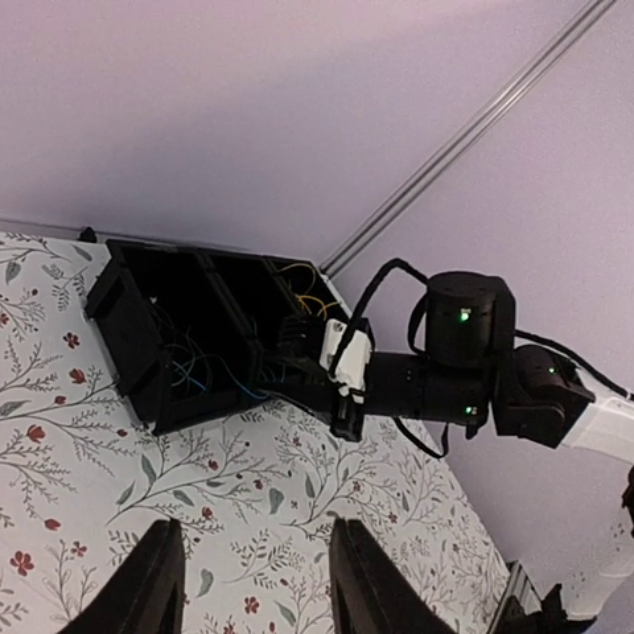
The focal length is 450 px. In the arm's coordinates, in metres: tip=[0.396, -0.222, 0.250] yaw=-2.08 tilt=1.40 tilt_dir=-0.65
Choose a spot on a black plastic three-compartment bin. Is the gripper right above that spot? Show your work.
Black plastic three-compartment bin: at (190, 317)
Going straight down, the gripper lands at: (16, 626)
Gap right in the image ≈ 0.070 m
Gap up in the image ≈ 0.329 m
Image right, in the arm's axes = (cos(yaw), sin(yaw)) = (cos(-2.08), sin(-2.08)) = (-0.487, -0.873)
Image up, in the arm's axes = (-sin(yaw), cos(yaw)) = (0.873, -0.487)
Move = gap right * image right + gap up * image up = 0.070 * (-0.487, -0.873) + 0.329 * (0.873, -0.487) = (0.253, -0.221) m
New position = tip + move = (0.396, -0.222) + (0.253, -0.221) = (0.649, -0.443) m
Length of the move = sqrt(0.253^2 + (-0.221)^2) = 0.336 m
Lined up (within 0.02 m)? 0.336 >= 0.02, so no
